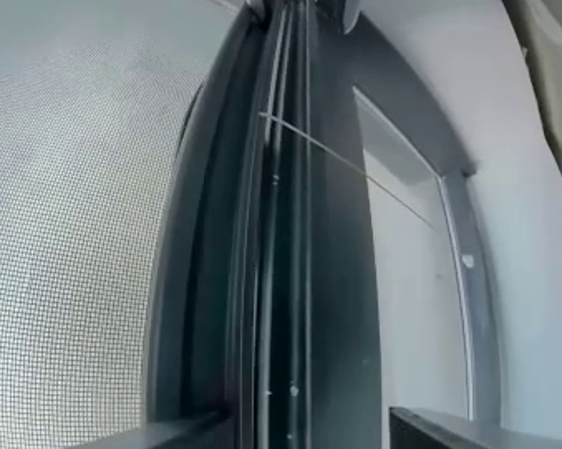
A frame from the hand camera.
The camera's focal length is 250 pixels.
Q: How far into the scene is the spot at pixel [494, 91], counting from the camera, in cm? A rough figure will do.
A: Its depth is about 54 centimeters.
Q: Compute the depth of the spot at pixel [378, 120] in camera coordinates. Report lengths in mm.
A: It's about 638 millimeters away.
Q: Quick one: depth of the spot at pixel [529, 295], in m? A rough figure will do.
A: The spot at pixel [529, 295] sits about 0.45 meters away.
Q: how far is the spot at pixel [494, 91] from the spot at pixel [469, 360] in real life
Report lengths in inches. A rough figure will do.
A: 29 inches
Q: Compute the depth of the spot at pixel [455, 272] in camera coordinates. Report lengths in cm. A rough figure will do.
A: Close to 60 centimeters.
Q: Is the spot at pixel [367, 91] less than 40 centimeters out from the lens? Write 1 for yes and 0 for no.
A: 0
